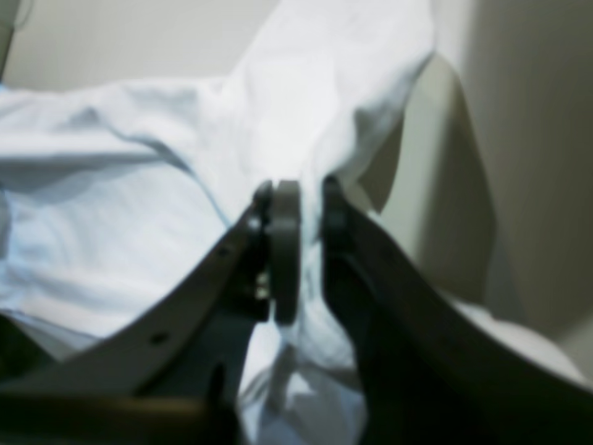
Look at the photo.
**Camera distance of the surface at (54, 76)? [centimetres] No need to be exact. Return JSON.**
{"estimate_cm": 52}

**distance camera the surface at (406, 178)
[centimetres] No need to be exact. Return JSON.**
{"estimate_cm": 22}

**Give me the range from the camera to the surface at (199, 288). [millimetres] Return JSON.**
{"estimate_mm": 72}

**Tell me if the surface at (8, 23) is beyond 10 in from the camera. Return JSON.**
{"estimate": true}

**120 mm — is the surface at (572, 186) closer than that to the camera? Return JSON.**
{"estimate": false}

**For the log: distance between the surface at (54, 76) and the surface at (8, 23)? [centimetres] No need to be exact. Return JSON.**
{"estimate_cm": 23}

